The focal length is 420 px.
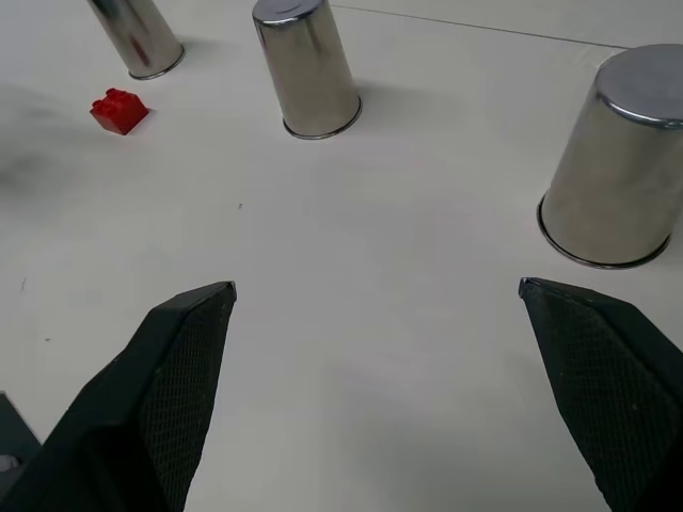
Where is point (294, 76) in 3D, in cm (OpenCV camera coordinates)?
(-2.6, -11.3, 26.4)

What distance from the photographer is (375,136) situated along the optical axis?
287 mm

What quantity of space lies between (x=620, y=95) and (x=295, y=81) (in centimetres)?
18.1

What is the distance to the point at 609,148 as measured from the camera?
16.3 centimetres

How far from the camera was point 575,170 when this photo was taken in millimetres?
184

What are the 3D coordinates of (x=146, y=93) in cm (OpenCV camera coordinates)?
(-17.2, -14.8, 37.9)

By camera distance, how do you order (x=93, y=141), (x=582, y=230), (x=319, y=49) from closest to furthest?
1. (x=582, y=230)
2. (x=319, y=49)
3. (x=93, y=141)

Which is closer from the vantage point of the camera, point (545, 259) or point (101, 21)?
point (545, 259)

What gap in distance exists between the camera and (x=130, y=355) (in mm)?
66

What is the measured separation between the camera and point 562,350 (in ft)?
0.278

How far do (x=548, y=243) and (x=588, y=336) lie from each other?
0.160m

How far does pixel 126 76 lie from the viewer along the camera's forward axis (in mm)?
403

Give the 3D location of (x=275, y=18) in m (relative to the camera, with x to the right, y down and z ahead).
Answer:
(-0.035, -0.136, 0.240)

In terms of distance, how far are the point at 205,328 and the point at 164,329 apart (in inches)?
0.45

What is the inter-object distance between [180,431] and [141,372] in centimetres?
1.4

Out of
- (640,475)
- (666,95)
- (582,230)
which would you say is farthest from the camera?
(582,230)

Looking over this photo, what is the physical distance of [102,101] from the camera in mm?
350

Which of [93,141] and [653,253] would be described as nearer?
[653,253]

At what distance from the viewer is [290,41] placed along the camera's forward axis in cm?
24.7

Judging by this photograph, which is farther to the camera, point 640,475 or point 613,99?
point 613,99

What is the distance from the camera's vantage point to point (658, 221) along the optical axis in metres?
0.182

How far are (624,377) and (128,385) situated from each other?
0.250ft
